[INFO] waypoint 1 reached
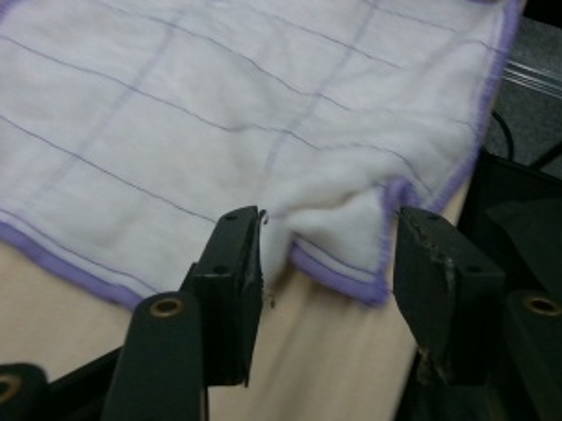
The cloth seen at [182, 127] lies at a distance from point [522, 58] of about 1.247 m.
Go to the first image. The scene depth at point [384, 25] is 0.231 m.
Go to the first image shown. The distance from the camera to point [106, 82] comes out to 0.198 m.
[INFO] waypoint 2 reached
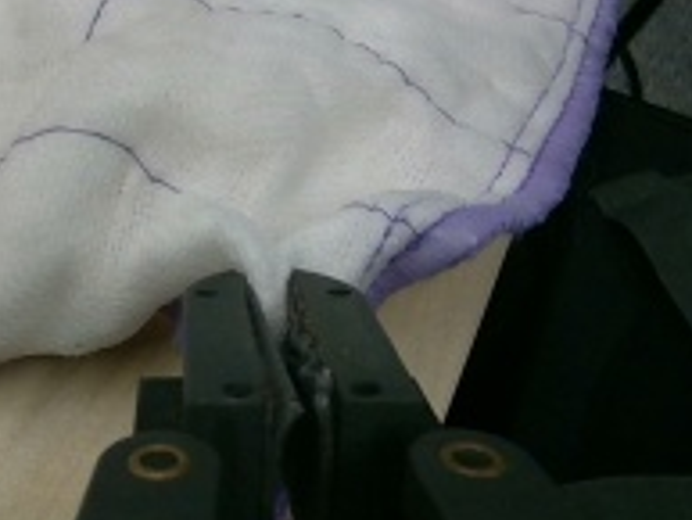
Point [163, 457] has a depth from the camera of 0.067 m.
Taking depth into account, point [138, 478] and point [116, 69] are 0.081 m apart.
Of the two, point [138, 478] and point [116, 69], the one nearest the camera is point [138, 478].
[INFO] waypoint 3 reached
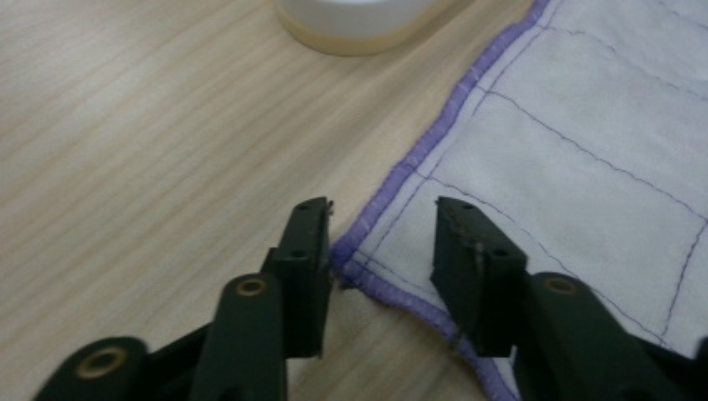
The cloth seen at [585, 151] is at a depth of 0.128 m.
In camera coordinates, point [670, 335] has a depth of 0.104 m.
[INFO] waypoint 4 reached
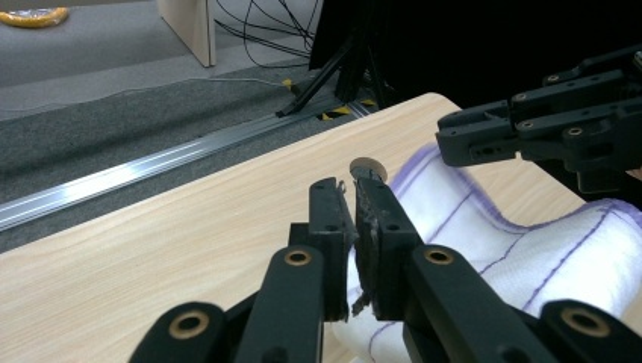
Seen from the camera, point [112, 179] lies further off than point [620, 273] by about 0.921 m.
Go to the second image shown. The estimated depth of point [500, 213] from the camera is 0.128 m.
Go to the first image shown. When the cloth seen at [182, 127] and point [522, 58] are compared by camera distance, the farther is point [522, 58].
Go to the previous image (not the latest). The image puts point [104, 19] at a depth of 0.156 m.
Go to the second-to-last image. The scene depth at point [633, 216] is 0.118 m.
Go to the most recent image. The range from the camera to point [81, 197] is 0.974 m.
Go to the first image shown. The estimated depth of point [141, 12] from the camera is 0.225 m.
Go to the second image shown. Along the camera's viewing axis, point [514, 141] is 0.145 m out.
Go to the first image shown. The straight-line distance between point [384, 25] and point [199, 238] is 0.167 m.
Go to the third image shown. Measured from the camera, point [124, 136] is 0.132 m away.
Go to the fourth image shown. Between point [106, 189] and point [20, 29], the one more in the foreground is point [106, 189].
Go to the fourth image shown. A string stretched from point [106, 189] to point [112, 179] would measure 0.041 m.
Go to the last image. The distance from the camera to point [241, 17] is 1.813 m.
